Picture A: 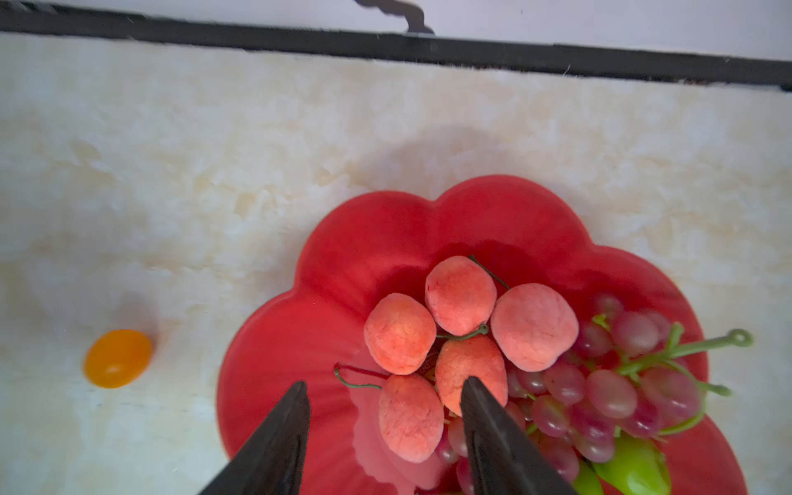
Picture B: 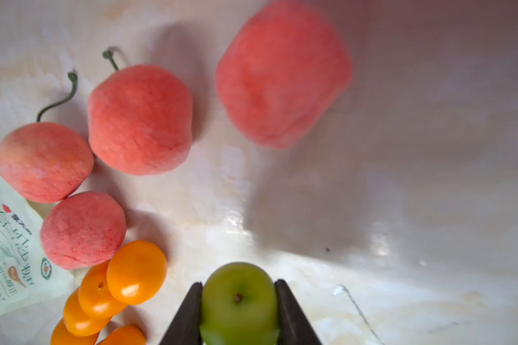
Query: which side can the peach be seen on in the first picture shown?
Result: Right.
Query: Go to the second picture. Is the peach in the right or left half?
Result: Left.
